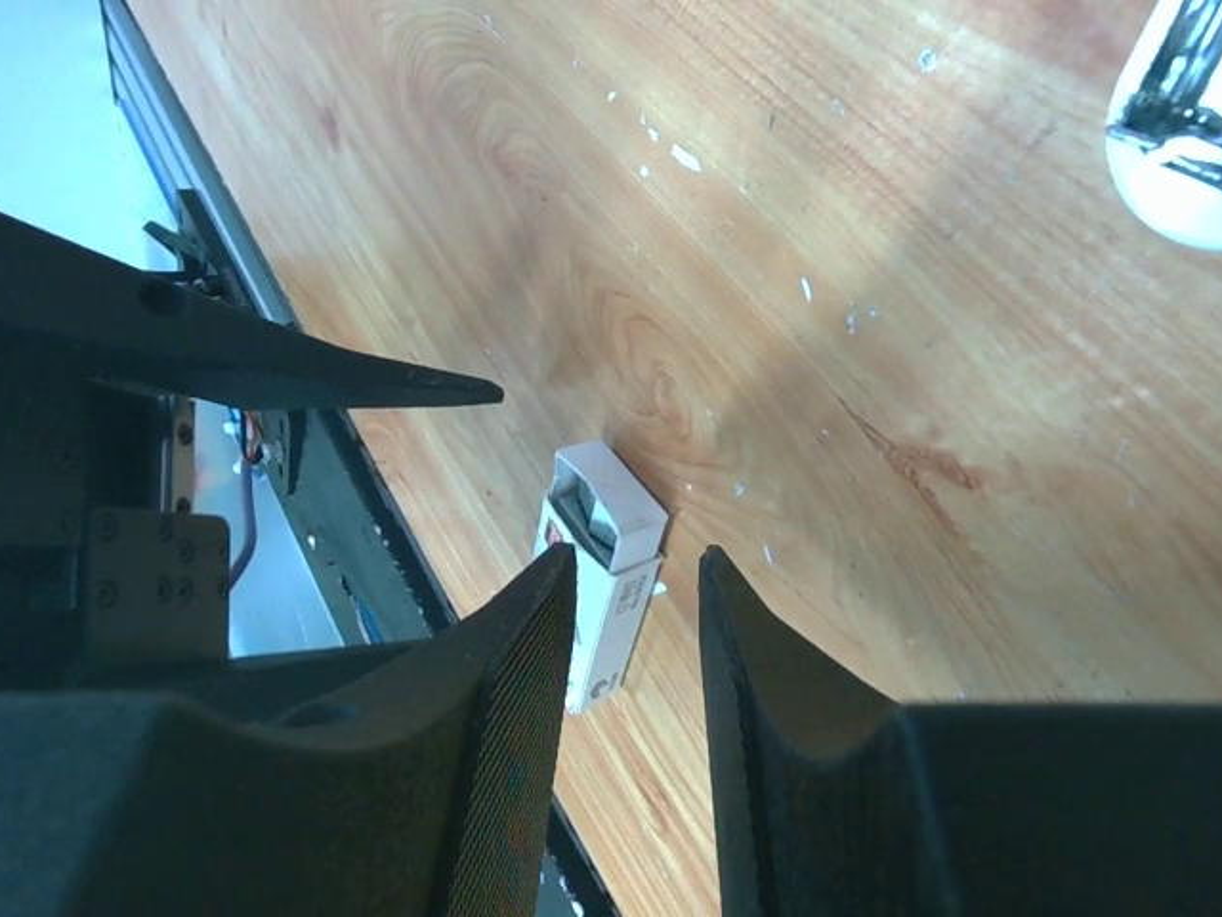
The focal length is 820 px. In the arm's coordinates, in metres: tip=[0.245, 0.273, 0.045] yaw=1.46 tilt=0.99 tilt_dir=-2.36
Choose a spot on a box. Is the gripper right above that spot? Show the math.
Box: at (606, 514)
Going straight down, the gripper lands at: (752, 520)
Offset right in the image ≈ -0.033 m
Offset up in the image ≈ -0.006 m
Image right, in the arm's axes = (cos(yaw), sin(yaw)) = (cos(1.46), sin(1.46)) = (0.111, 0.994)
Image up, in the arm's axes = (-sin(yaw), cos(yaw)) = (-0.994, 0.111)
Move = offset right × image right + offset up × image up = -0.033 × (0.111, 0.994) + (-0.006) × (-0.994, 0.111) = (0.002, -0.033) m
Target = tip + move = (0.245, 0.273) + (0.002, -0.033) = (0.247, 0.240) m
Length of the move = √(0.002² + (-0.033)²) = 0.033 m
Lined up (within 0.02 m)? 0.033 ≥ 0.02, so no
